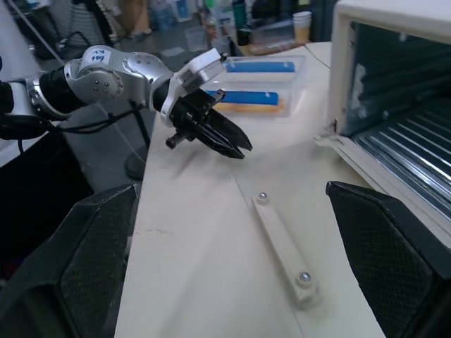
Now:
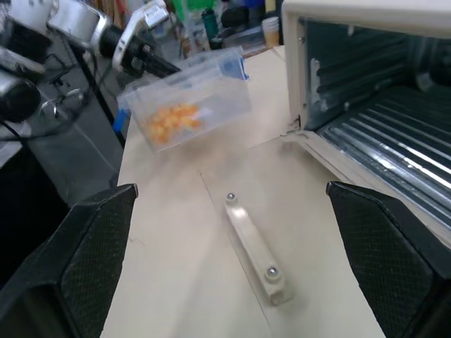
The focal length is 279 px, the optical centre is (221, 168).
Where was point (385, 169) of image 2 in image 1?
[425, 185]
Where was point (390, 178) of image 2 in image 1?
[430, 195]
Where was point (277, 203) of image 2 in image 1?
[307, 206]
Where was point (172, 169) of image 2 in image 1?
[201, 162]
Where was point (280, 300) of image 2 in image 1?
[308, 304]
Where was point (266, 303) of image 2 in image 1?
[294, 306]
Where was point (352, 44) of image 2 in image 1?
[400, 52]
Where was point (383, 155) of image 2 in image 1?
[423, 170]
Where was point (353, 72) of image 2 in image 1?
[397, 81]
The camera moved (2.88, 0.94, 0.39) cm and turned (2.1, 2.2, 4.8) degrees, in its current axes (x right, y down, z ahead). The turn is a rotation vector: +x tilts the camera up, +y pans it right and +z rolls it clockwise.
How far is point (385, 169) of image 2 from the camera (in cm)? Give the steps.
In image 1: (425, 185)
Lens distortion: small
Corrected for the turn = (425, 185) rotated by (-2.1, -2.2, -4.8) degrees = (410, 178)
Disparity in x = 410 − 385 = 25 px
Pixels from centre = 410 − 221 = 189 px
Depth = (focal length × move right − pixels from centre × move ahead) / disparity = (279 × 2.88 − 189 × 0.39) / 25 = (803.52 − 73.71) / 25 = 729.81 / 25 = 29.2 cm
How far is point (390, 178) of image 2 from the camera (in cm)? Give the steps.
In image 1: (430, 195)
Lens distortion: small
Corrected for the turn = (430, 195) rotated by (-2.1, -2.2, -4.8) degrees = (416, 188)
Disparity in x = 416 − 390 = 26 px
Pixels from centre = 416 − 221 = 195 px
Depth = (focal length × move right − pixels from centre × move ahead) / disparity = (279 × 2.88 − 195 × 0.39) / 26 = (803.52 − 76.05) / 26 = 727.47 / 26 = 28.0 cm
